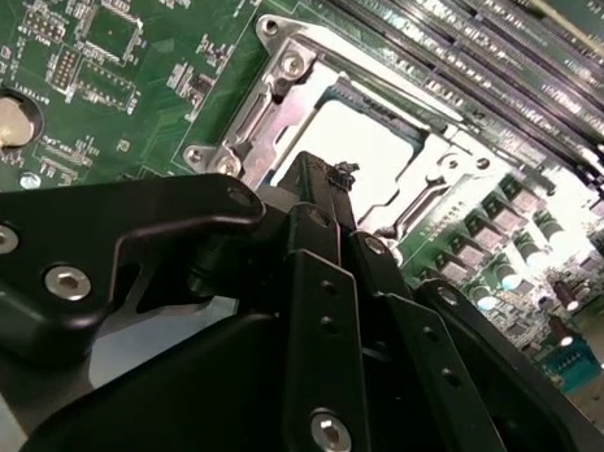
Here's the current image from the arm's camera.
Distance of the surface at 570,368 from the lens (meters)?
0.252 m
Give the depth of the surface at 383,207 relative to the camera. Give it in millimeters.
202 mm
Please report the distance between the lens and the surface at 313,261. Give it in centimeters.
9.9 cm
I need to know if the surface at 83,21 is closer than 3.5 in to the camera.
nope
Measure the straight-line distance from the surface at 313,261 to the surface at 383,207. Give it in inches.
4.2 in
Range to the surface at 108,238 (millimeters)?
80 mm
